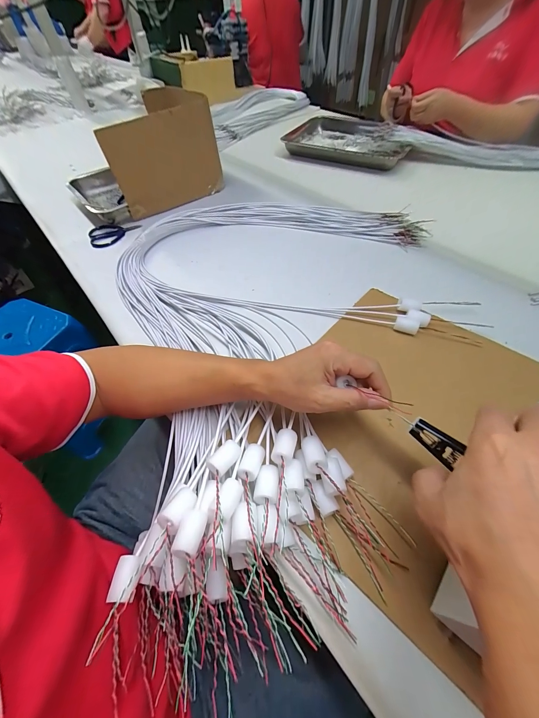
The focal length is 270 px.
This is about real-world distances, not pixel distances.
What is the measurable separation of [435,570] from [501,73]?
128.2 cm

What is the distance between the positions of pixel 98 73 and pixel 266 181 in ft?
5.879

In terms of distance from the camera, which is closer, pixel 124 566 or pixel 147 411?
pixel 124 566

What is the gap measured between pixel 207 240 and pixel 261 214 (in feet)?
0.466

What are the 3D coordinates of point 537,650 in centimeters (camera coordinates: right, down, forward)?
(10.7, 11.6, 10.9)

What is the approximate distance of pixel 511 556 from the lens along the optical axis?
0.435ft

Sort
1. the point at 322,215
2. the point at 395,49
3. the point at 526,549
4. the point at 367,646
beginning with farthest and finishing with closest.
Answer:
the point at 395,49 → the point at 322,215 → the point at 367,646 → the point at 526,549

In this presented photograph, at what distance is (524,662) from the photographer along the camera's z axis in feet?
0.358

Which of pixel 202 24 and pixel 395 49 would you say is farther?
pixel 395 49

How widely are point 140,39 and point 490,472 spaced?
1983 mm

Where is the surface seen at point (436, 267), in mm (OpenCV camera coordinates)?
(343, -188, 564)

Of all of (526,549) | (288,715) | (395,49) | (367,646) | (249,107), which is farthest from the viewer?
(395,49)

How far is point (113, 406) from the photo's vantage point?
13.40 inches

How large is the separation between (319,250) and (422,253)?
0.221 meters

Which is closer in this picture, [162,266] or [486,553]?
[486,553]

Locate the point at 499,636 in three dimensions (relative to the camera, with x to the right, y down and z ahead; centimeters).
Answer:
(10.0, 12.0, 11.9)

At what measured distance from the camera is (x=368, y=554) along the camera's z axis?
0.264 meters

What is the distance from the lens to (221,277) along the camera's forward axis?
0.707 metres

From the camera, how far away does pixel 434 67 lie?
89.7 cm

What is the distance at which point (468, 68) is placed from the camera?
0.851 meters

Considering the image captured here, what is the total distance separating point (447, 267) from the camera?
0.550 m

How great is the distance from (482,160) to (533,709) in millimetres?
1100

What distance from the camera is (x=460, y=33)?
81.7cm
